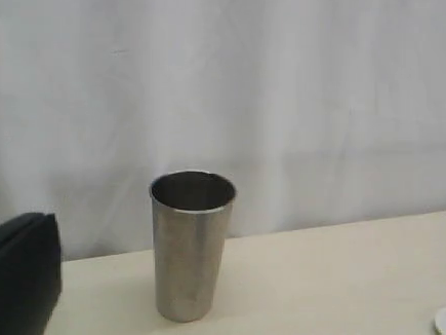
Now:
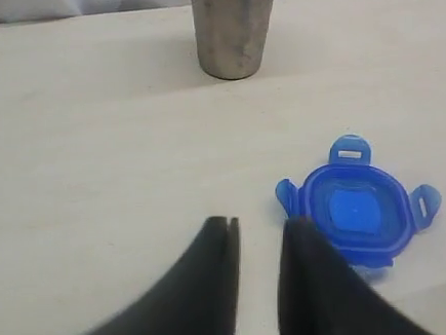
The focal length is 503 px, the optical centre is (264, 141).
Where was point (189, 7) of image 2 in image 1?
[152, 253]
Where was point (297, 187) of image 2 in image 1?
out of view
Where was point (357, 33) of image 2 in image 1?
[297, 272]
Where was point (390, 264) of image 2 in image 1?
out of view
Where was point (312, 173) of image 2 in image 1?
out of view
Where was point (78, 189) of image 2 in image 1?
out of view
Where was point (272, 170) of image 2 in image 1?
out of view
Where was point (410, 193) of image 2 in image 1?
out of view
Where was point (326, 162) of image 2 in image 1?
out of view
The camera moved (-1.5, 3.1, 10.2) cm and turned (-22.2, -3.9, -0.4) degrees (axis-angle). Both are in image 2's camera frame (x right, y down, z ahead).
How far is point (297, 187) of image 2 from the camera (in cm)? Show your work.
Same point in image 1: out of view, so can't triangulate
Depth by eye ≈ 39.5 cm
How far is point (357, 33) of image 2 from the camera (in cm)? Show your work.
Same point in image 1: (297, 272)
Lens distortion: small
Without the rotation = (297, 272) rotated by (22.2, 3.9, 0.4) degrees = (331, 74)
Parallax in y = 74 - 33 = 41 px
Pixels from centre = 74 - 141 = -67 px
Depth = (focal length × move down - pixels from centre × move ahead) / parallax = (503 × 3.1 - (-67) × 10.2) / 41 = (1559.3 - (-683.4)) / 41 = 2242.7 / 41 = 54.7 cm
